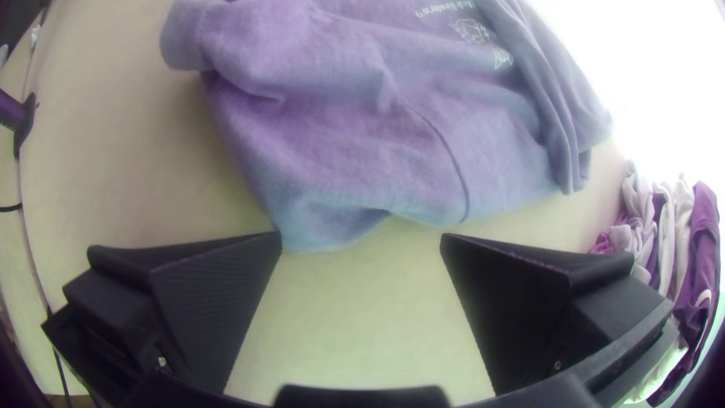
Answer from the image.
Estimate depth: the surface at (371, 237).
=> about 13.7 cm
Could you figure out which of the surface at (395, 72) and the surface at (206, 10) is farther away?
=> the surface at (395, 72)
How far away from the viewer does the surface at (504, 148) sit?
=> about 15.1 cm
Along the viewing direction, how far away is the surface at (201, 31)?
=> about 7.7 cm
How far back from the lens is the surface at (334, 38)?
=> about 12.0 cm
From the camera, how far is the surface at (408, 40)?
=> about 13.6 cm
